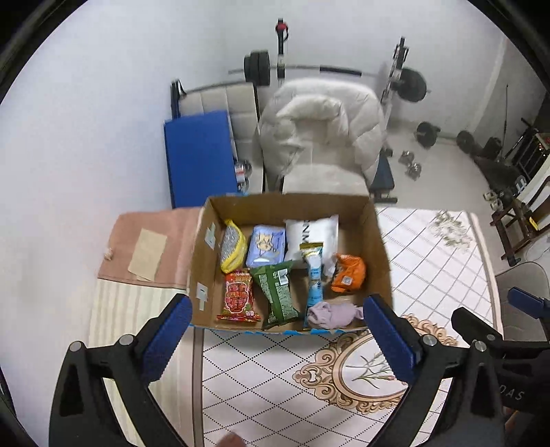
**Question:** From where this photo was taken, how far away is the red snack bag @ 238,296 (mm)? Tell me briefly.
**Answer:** It's 362 mm away.

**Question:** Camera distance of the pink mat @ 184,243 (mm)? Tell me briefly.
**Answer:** 468 mm from the camera.

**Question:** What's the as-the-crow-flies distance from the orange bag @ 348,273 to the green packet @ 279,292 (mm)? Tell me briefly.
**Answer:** Roughly 127 mm.

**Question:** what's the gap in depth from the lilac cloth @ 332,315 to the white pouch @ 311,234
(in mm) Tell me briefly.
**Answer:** Roughly 70 mm.

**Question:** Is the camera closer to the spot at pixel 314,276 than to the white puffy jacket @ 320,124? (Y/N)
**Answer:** Y.

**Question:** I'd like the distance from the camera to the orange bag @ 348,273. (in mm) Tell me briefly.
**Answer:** The depth is 358 mm.

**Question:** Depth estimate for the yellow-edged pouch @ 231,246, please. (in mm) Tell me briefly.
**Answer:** Somewhere near 394 mm.

